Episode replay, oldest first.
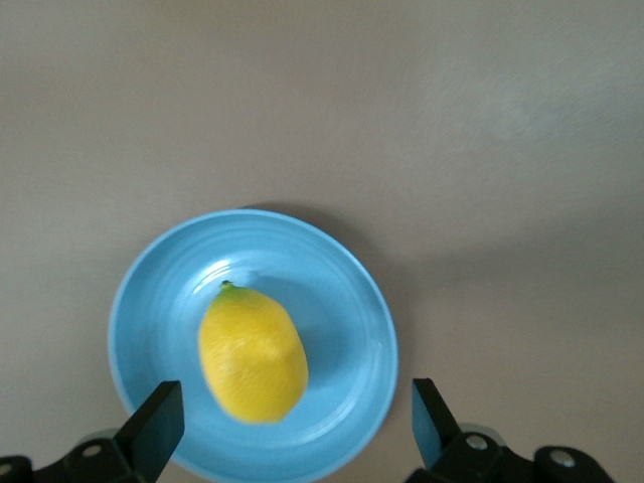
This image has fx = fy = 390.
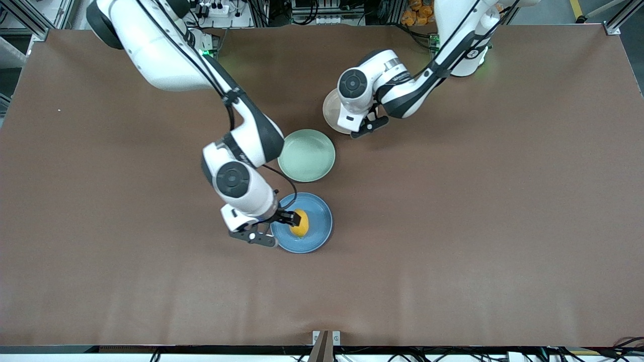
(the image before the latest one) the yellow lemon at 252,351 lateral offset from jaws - Left 1.2 in.
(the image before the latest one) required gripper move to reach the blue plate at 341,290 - Right 0.9 in, up 0.6 in and forward 4.1 in.
